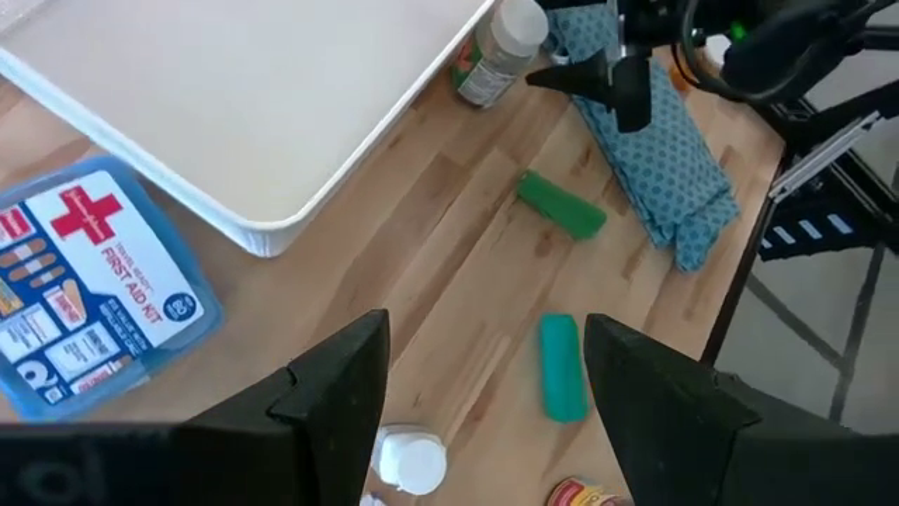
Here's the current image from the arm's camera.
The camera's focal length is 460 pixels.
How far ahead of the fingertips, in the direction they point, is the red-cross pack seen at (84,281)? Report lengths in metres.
Approx. 0.188 m.
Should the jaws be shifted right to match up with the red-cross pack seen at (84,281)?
No
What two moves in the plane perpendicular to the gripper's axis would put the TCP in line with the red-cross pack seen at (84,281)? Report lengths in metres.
0.264 m left, 0.066 m down.
